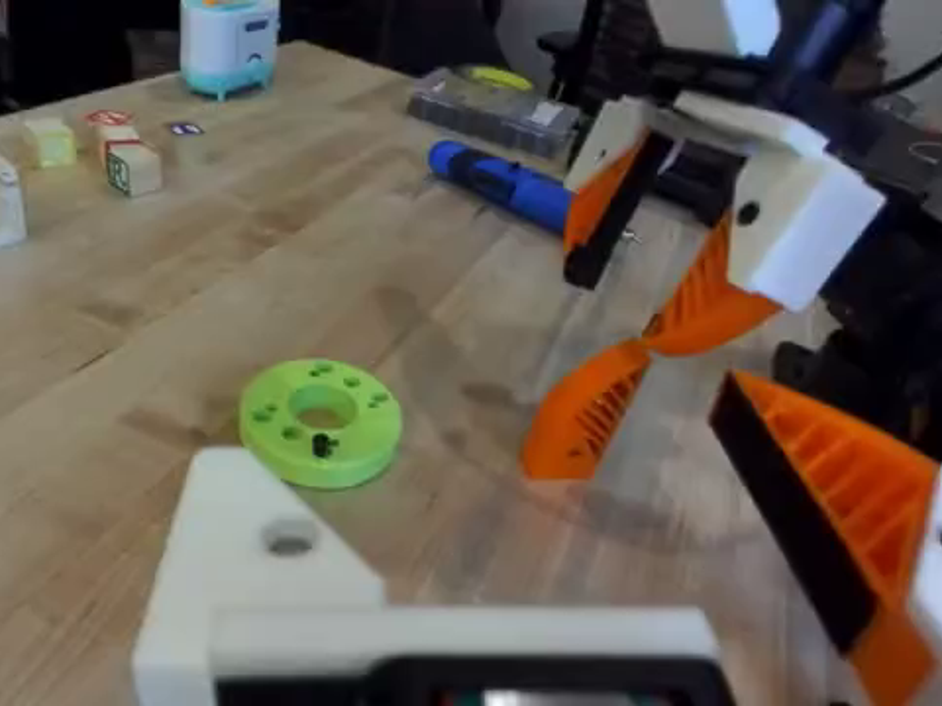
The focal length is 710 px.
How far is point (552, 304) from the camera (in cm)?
56.5
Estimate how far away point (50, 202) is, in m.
0.548
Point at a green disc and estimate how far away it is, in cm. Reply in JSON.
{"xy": [318, 410], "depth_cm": 40.8}
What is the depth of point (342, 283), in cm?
53.1
